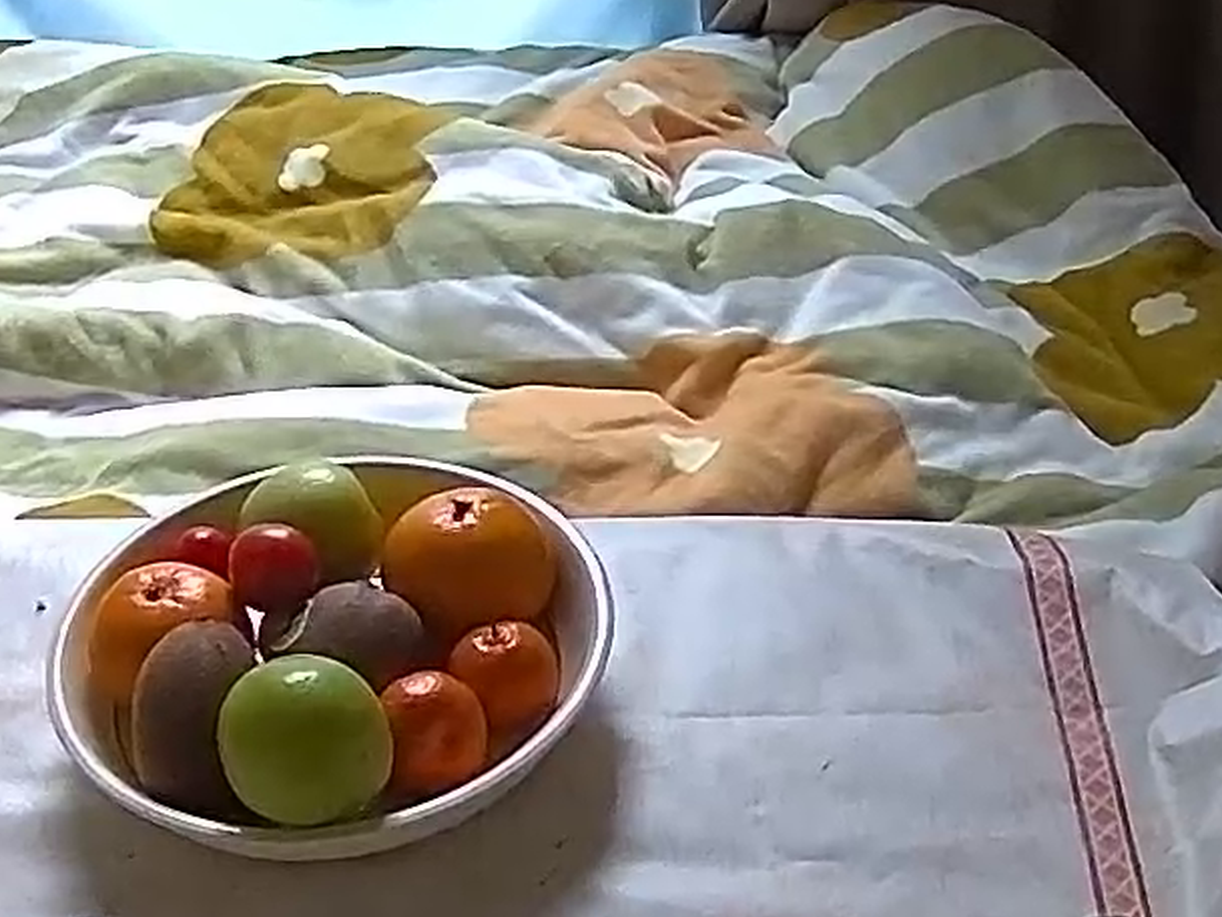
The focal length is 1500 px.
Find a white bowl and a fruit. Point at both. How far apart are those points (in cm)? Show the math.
White bowl: at (574, 621), depth ≈ 53.5 cm
Fruit: at (308, 737), depth ≈ 44.8 cm
Offset in the image plane ≈ 8.7 cm
Depth offset = 53.5 − 44.8 = 8.7 cm
Straight-line distance = √(offset in the image plane² + depth offset²) = √(8.7² + 8.7²) = 12.3 cm
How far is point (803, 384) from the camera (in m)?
0.986
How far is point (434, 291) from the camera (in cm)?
108.7
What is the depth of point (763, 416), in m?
0.971
